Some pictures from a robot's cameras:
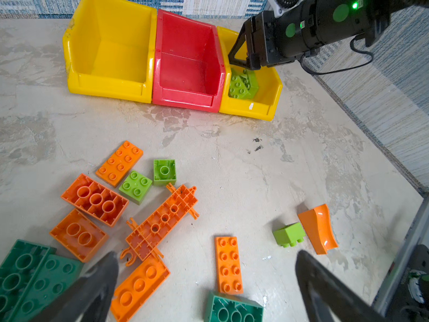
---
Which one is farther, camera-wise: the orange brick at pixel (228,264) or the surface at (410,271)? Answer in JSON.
{"answer": "surface at (410,271)"}
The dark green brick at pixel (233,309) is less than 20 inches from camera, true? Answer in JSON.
{"answer": true}
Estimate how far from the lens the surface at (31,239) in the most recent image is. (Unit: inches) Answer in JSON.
{"answer_in": 7.7}
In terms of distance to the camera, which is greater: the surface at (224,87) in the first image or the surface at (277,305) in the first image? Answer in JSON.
{"answer": "surface at (224,87) in the first image"}
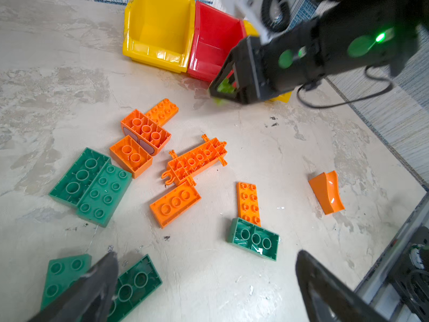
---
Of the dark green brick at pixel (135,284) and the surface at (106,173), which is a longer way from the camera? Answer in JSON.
{"answer": "surface at (106,173)"}
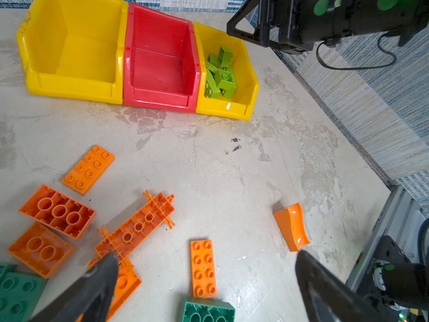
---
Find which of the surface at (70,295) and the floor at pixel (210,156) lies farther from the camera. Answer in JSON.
{"answer": "floor at pixel (210,156)"}
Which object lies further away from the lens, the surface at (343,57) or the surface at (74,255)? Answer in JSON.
{"answer": "surface at (343,57)"}
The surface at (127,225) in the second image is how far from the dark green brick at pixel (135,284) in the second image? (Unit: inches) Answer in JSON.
{"answer_in": 2.5}
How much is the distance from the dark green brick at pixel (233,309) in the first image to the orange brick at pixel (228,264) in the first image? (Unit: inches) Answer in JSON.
{"answer_in": 1.7}
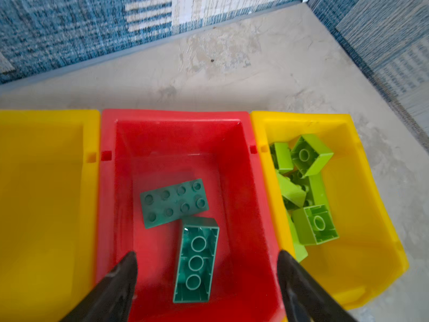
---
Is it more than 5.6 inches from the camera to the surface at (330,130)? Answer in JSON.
{"answer": true}
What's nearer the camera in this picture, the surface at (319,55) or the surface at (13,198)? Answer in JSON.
{"answer": "surface at (13,198)"}
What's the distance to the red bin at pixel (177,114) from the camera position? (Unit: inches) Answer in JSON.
{"answer_in": 5.6}
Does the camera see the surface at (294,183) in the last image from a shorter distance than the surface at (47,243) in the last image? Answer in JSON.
{"answer": false}
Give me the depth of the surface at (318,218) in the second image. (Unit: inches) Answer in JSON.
{"answer_in": 13.0}
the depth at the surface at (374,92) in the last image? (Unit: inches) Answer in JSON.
{"answer_in": 14.1}
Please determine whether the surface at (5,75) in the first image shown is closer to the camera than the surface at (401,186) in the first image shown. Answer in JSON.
{"answer": true}
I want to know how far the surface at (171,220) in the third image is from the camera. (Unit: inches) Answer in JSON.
{"answer_in": 9.7}
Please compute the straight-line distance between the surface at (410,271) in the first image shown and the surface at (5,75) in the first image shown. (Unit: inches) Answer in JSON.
{"answer_in": 29.6}
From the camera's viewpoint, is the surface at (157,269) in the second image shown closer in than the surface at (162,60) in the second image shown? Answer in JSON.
{"answer": true}
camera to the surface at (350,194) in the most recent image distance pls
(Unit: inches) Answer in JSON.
{"answer_in": 7.7}
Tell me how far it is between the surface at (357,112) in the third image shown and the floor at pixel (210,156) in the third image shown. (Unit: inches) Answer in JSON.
{"answer_in": 19.8}
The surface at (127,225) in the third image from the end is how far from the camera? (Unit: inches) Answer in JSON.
{"answer_in": 8.6}
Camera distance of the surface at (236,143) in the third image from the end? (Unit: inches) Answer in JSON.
{"answer_in": 13.7}
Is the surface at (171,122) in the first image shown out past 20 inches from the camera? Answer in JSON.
{"answer": false}
